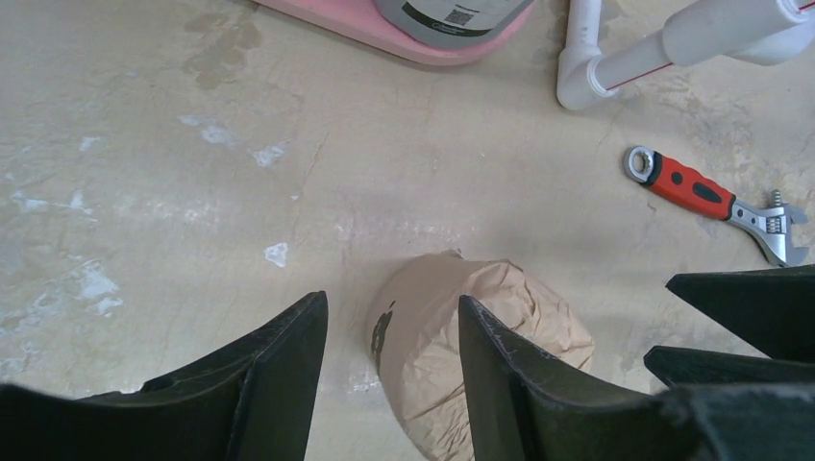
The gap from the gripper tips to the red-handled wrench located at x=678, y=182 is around 36.6 cm.
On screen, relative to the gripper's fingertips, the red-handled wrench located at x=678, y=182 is higher.
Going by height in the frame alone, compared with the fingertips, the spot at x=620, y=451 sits lower.
